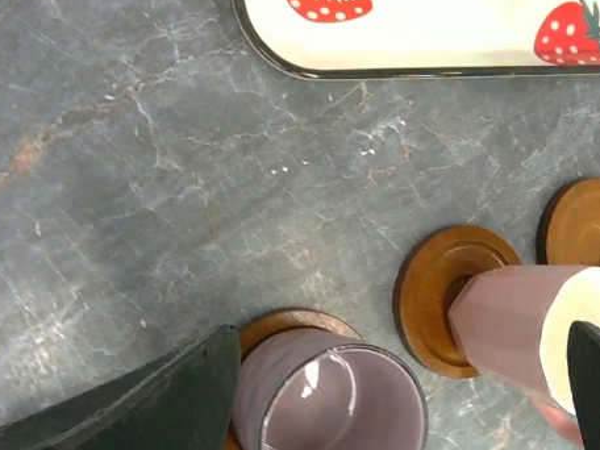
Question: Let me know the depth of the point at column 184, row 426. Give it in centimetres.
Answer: 11.5

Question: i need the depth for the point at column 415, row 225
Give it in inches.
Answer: 15.3

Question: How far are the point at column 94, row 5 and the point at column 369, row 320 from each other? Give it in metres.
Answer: 0.240

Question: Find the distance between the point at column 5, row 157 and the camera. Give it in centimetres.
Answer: 32.2

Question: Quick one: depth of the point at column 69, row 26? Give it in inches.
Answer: 13.1

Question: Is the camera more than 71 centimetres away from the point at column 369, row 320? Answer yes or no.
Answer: No.

